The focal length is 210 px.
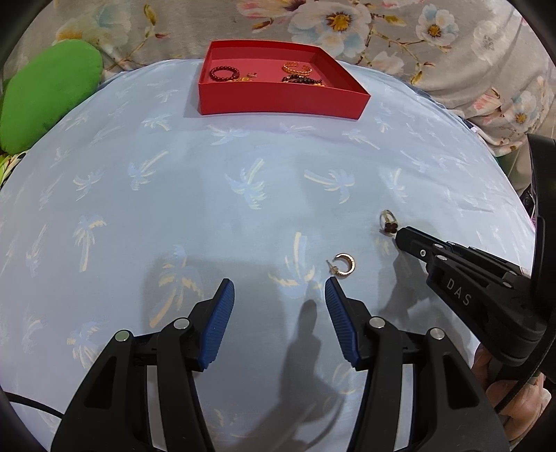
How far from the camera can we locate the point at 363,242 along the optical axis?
16.5cm

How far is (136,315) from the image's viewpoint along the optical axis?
0.11m

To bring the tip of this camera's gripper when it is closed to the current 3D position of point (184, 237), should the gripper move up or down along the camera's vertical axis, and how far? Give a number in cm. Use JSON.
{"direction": "up", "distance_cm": 2.6}

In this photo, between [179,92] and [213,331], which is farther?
[179,92]

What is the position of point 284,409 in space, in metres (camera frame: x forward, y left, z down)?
(0.092, -0.003, 0.110)

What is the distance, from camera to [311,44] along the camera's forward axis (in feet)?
1.38

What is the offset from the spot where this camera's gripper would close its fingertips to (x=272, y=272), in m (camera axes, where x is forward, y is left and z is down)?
(0.012, 0.004, -0.003)

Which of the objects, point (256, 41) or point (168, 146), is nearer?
point (168, 146)

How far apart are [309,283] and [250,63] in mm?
435

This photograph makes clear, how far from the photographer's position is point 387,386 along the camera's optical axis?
43 millimetres

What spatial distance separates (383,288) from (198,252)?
0.14 m

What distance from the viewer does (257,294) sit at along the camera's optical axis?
0.13 meters

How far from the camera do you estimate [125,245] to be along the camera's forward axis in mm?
132

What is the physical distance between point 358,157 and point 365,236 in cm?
10.8

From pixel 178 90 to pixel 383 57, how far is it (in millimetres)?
588

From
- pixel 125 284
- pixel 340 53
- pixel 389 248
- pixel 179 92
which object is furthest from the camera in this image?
pixel 340 53

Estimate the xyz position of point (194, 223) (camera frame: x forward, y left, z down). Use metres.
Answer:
(0.153, 0.063, -0.001)

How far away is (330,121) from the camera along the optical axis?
0.890 feet

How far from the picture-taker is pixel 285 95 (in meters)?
0.24

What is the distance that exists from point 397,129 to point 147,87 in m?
0.46

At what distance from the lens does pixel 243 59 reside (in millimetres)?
352

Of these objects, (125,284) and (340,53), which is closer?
(125,284)

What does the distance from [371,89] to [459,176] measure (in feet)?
0.90

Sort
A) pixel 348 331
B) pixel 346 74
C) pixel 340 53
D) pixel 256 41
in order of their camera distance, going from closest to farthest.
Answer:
1. pixel 348 331
2. pixel 346 74
3. pixel 256 41
4. pixel 340 53

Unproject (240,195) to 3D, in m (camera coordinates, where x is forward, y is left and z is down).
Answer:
(0.173, 0.031, -0.024)

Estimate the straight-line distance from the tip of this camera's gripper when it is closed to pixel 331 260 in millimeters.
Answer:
46

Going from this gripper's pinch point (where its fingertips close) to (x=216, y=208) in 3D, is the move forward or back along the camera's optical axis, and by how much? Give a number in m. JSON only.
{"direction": "forward", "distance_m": 0.032}
